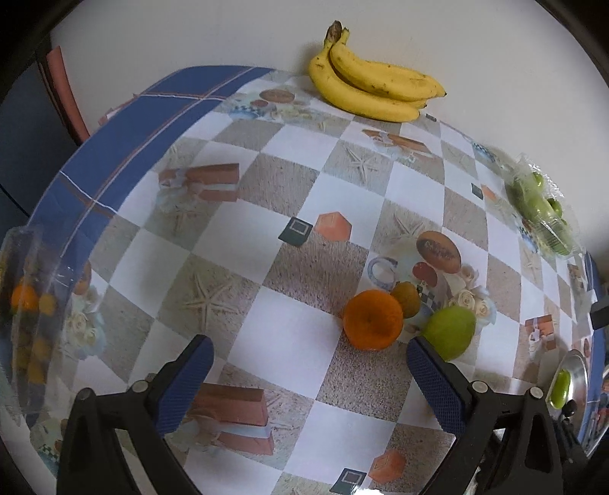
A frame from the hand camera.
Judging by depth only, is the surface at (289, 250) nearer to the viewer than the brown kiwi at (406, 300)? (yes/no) no
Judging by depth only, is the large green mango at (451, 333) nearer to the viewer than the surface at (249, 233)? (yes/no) yes
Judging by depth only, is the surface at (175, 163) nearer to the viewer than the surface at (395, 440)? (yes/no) no
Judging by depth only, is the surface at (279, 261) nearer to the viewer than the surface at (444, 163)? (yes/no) yes
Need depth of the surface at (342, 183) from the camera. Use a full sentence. The photo places the surface at (342, 183) at a depth of 21.2 cm.
